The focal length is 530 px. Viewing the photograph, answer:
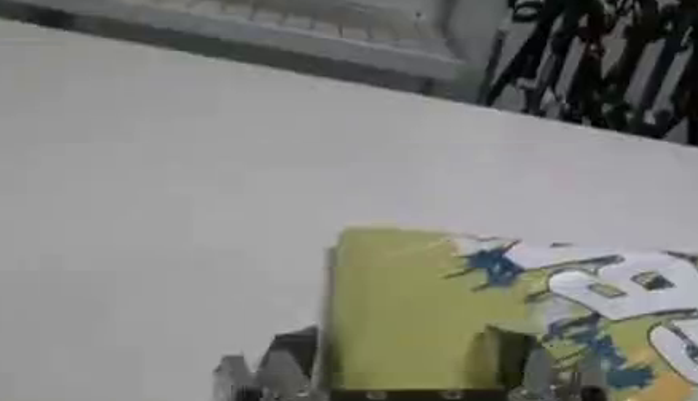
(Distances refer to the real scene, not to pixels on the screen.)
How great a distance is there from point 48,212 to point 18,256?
3.9cm

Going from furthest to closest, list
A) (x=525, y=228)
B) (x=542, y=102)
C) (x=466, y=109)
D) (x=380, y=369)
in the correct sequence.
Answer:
(x=542, y=102)
(x=466, y=109)
(x=525, y=228)
(x=380, y=369)

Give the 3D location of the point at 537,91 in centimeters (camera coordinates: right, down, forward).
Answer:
(41.5, -23.9, 114.0)

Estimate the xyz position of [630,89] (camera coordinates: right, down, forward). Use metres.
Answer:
(0.668, -0.263, 1.220)

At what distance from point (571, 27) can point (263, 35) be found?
0.633m

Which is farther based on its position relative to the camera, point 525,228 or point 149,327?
point 525,228

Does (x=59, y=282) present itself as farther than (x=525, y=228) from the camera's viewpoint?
No

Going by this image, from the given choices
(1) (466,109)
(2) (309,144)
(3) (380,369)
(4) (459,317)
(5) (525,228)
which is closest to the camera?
(3) (380,369)

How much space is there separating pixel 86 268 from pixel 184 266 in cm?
4.4

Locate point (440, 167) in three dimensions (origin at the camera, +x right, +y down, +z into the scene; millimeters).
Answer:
(74, -26, 423)

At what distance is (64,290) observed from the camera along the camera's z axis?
9.36 inches

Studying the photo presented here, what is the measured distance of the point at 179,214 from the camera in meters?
0.305

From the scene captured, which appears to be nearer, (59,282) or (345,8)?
(59,282)

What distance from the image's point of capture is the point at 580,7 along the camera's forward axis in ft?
3.533

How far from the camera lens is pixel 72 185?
313 mm

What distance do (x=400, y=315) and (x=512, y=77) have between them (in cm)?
120.3

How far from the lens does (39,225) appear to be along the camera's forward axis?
10.83 inches

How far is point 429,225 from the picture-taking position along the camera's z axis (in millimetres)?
341

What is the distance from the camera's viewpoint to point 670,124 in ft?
4.303

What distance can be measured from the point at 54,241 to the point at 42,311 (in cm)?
5.1

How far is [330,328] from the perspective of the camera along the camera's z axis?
0.791 feet

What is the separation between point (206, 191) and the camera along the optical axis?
33.1cm

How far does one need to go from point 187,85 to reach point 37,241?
0.824 ft
